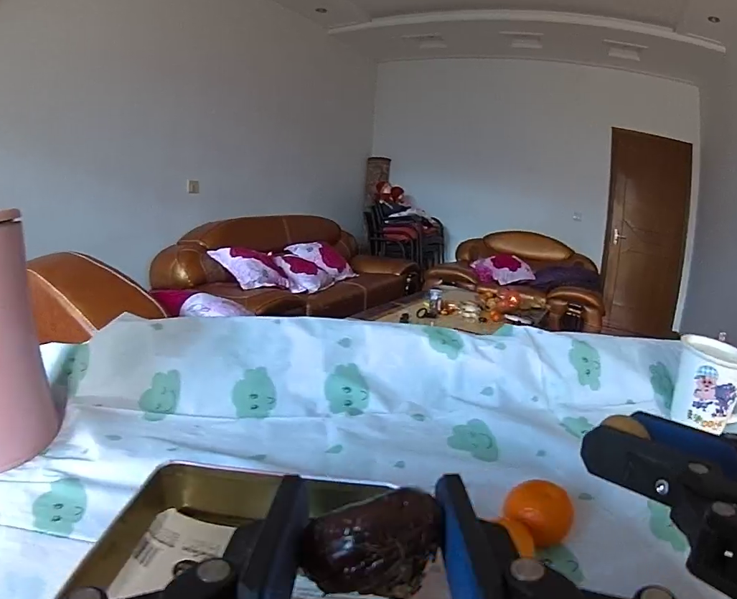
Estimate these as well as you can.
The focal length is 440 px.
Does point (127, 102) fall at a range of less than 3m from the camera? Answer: yes
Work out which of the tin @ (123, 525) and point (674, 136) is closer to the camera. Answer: tin @ (123, 525)
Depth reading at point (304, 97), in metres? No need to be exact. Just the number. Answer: 3.7
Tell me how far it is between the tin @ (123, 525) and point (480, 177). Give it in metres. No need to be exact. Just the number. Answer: 4.7
